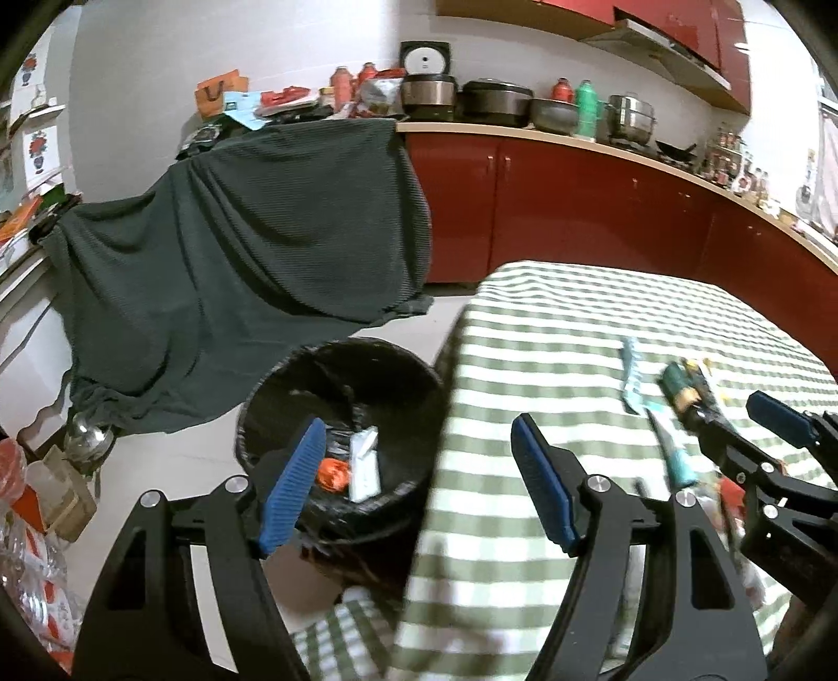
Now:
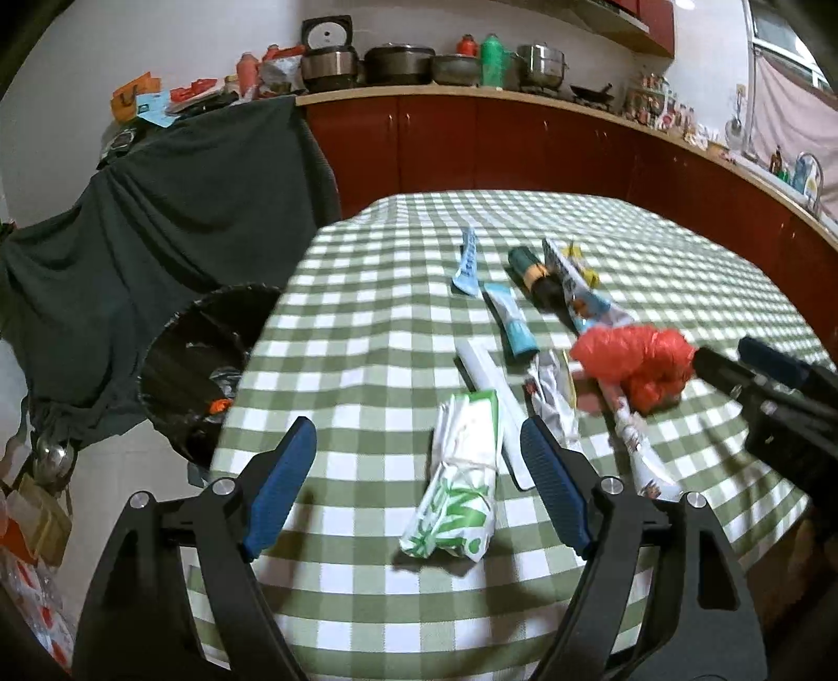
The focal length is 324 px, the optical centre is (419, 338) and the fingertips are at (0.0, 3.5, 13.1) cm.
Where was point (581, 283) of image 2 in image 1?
[724, 414]
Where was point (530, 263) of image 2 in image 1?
[684, 385]
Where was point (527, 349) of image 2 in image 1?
[691, 481]
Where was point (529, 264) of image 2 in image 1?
[683, 386]
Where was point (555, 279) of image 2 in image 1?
[704, 405]
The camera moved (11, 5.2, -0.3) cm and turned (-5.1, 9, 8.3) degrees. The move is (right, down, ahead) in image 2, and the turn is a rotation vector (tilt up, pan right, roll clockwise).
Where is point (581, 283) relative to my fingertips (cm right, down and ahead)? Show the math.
In image 1: (724, 414)
Lens distortion: too large to triangulate
Estimated depth ≈ 21.5 cm
Right of the camera ≈ 11.9 cm
Down from the camera ≈ -4.1 cm
Offset = (right, down, depth) - fingertips = (11.9, -4.1, 21.5) - (0.0, 3.5, 13.1) = (11.9, -7.6, 8.4) cm
Between the fingers? no
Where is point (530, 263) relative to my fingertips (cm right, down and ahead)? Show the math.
In image 1: (684, 385)
Lens distortion: too large to triangulate
Estimated depth ≈ 25.3 cm
Right of the camera ≈ 9.2 cm
Down from the camera ≈ -6.3 cm
Offset = (right, down, depth) - fingertips = (9.2, -6.3, 25.3) - (0.0, 3.5, 13.1) = (9.2, -9.8, 12.2) cm
Between the fingers? no
